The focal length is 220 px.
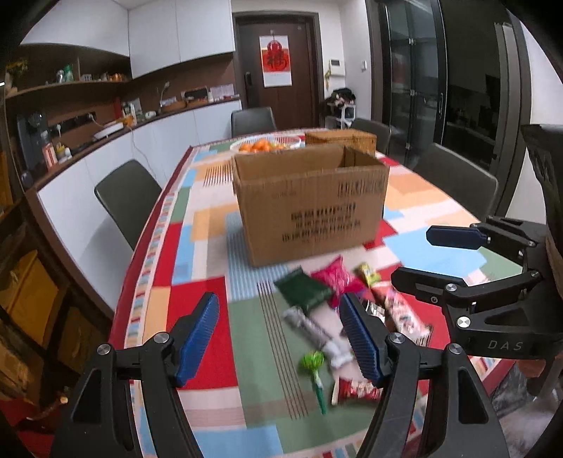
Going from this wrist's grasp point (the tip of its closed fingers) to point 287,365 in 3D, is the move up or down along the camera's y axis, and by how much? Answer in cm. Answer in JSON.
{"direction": "down", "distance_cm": 11.7}

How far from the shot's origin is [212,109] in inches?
67.37

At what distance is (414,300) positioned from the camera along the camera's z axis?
0.912 feet

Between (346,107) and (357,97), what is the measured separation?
0.186m

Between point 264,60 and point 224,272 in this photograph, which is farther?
point 264,60

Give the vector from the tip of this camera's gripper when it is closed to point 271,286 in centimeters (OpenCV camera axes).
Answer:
(-1.3, 3.7, 20.1)

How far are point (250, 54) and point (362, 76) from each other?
1.258 meters

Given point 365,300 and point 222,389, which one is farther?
point 365,300

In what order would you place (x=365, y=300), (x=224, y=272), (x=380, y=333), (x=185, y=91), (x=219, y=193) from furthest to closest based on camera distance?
(x=185, y=91) > (x=219, y=193) > (x=224, y=272) > (x=365, y=300) > (x=380, y=333)

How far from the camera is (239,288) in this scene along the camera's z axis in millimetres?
332

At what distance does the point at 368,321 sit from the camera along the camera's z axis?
87mm

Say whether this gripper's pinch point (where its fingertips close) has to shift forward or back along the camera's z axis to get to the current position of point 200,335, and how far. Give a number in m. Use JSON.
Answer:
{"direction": "back", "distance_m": 0.043}

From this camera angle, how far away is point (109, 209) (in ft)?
2.067

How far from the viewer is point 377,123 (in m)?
0.882

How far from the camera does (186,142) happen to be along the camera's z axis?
1834mm

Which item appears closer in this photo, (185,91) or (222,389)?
(222,389)

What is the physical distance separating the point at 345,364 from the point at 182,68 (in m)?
2.564

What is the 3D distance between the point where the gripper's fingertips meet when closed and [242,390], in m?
0.167

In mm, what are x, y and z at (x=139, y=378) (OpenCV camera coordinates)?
(-58, 57, 62)

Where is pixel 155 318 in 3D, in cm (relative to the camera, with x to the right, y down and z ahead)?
(-19.5, 12.3, 28.5)

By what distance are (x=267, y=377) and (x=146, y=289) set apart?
263mm

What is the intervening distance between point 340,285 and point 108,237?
116.7 cm

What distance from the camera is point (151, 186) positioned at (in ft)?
2.965

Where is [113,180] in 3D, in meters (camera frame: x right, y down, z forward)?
(-0.690, -0.249, 0.682)

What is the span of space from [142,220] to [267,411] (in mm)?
878

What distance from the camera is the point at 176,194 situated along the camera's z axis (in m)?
0.609

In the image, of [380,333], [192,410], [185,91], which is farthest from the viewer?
[185,91]
